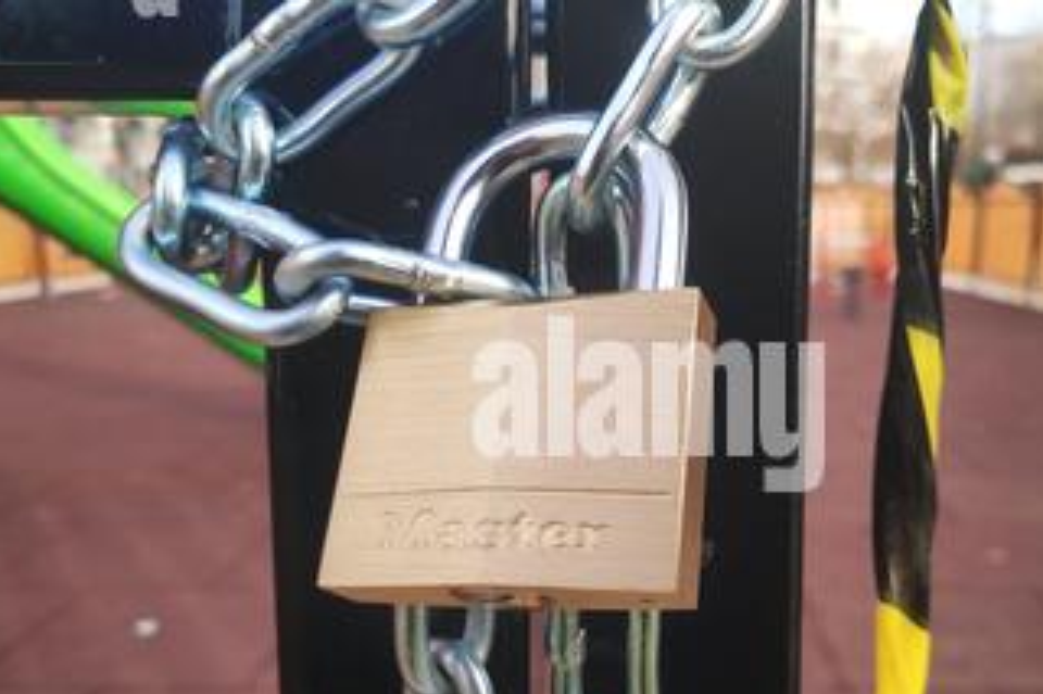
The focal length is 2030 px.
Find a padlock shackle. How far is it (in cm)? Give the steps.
Location: (565, 144)
Edges: (451, 177), (686, 210)
Span in pixels = sqrt((686 - 451)^2 + (210 - 177)^2) = 237 px
True span ≈ 3.3 cm
Depth = focal length * true span / span in pixels = 2030 * 3.3 / 237 = 28.3 cm
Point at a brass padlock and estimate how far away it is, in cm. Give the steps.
Location: (532, 444)
Edges: (324, 588), (712, 317)
Span in pixels = sqrt((712 - 324)^2 + (588 - 317)^2) = 473 px
True span ≈ 6.4 cm
Depth = focal length * true span / span in pixels = 2030 * 6.4 / 473 = 27.5 cm
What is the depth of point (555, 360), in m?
0.273
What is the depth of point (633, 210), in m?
0.283
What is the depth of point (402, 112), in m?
0.305
